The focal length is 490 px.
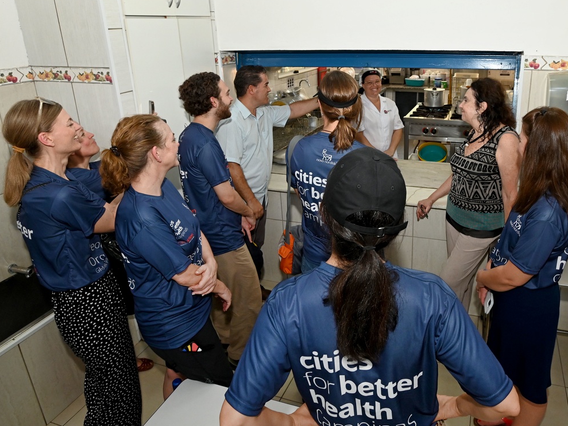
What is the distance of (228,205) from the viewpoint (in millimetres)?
2368

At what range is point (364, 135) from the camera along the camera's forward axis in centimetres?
329

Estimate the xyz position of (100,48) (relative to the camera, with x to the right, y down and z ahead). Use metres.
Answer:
(-0.85, -0.76, 2.31)

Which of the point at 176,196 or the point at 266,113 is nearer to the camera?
the point at 176,196

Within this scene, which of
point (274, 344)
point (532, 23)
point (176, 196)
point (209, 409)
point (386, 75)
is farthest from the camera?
point (386, 75)

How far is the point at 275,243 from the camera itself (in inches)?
130

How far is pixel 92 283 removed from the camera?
189 cm

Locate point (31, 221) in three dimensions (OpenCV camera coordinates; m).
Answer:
(-0.88, 0.03, 1.74)

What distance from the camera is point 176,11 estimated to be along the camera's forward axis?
2.68 meters

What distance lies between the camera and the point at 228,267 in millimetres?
2492

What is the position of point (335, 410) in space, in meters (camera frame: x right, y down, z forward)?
(0.11, 0.42, 1.03)

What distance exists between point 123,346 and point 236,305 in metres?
0.70

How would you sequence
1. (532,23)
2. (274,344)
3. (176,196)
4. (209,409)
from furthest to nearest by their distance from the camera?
(532,23)
(176,196)
(209,409)
(274,344)

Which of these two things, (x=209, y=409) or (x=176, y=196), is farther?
(x=176, y=196)

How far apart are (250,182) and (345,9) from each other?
3.52ft

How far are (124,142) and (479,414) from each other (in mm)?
1294

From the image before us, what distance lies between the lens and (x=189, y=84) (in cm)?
231

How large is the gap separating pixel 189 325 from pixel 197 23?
1.84m

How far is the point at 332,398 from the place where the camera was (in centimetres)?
102

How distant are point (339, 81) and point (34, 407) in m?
2.00

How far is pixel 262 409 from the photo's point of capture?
1026 millimetres

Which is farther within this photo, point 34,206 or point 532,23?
point 532,23

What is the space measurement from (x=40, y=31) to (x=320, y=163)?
1572 mm
